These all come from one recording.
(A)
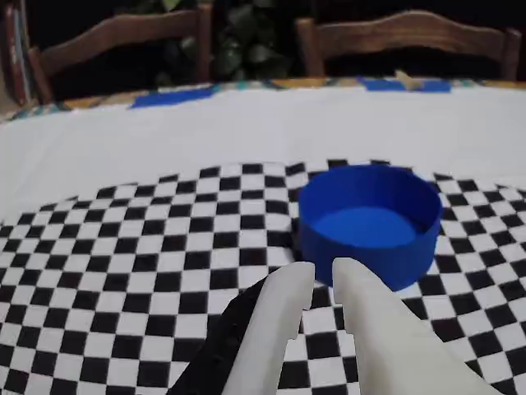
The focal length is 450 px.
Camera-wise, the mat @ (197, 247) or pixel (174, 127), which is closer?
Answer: The mat @ (197, 247).
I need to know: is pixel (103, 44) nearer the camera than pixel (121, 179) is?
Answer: No.
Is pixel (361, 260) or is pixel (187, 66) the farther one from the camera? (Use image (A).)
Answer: Pixel (187, 66).
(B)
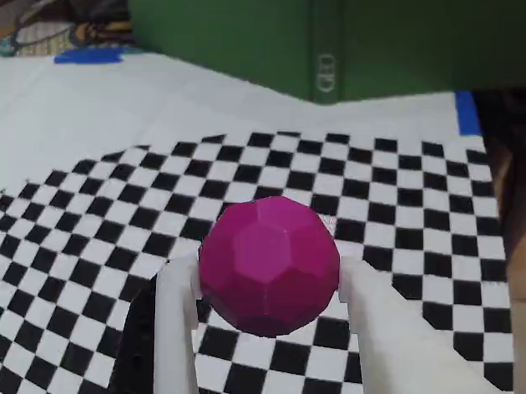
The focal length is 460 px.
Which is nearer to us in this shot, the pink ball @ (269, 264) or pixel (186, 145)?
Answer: The pink ball @ (269, 264).
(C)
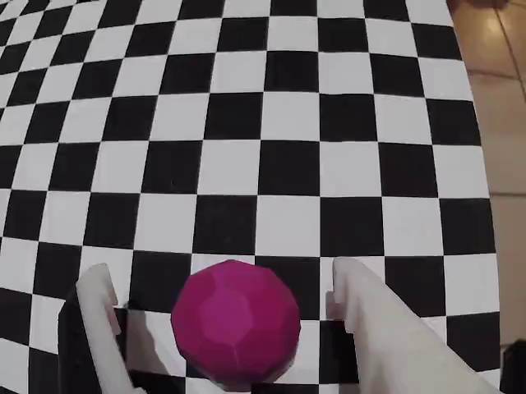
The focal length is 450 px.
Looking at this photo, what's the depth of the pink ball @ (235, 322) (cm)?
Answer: ~10.3 cm.
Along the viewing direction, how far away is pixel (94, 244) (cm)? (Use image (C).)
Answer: ~13.8 cm.
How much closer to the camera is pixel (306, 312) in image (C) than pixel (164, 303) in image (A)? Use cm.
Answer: 15.0 cm.
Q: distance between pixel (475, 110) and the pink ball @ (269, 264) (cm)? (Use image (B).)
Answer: ~37.4 cm.
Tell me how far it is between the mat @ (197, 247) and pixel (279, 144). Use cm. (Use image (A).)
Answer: ~17.1 cm.
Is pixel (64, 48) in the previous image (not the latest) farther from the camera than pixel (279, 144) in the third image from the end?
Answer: Yes.
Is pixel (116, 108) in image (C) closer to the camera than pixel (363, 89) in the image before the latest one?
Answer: Yes.
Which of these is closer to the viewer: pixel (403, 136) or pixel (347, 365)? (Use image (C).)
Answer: Pixel (347, 365).
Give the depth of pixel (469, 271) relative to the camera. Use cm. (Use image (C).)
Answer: ~13.8 cm.
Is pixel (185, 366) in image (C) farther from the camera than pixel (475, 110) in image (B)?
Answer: No.
